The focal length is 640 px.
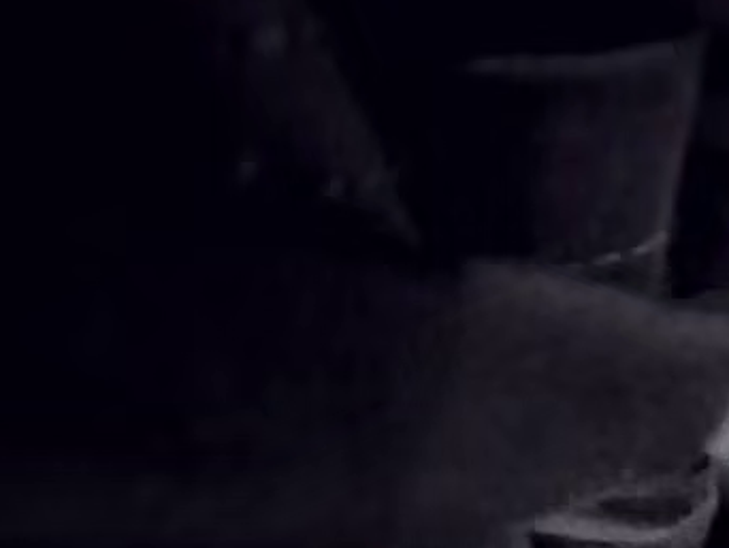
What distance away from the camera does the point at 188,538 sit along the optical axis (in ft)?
0.171

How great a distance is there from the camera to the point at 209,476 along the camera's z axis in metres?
0.052

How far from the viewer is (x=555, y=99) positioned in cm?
5.1

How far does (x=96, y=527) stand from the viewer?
5.0 centimetres

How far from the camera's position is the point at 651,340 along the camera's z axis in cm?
5.9

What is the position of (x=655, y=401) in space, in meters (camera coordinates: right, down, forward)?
(0.028, 0.013, 0.061)

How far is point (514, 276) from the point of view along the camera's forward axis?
0.055m

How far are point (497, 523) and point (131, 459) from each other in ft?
0.106

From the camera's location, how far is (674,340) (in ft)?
0.197

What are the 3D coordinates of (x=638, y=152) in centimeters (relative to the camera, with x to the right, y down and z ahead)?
(2.4, -1.1, 5.5)

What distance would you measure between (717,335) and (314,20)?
4.8cm

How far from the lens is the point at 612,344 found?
5.8 cm

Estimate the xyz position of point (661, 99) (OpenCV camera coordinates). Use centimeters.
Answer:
(2.6, -1.5, 5.3)

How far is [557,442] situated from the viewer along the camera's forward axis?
0.059m

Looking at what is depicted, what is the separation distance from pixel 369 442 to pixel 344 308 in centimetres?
1.2

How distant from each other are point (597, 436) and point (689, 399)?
11mm

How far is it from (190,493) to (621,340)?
0.039 m
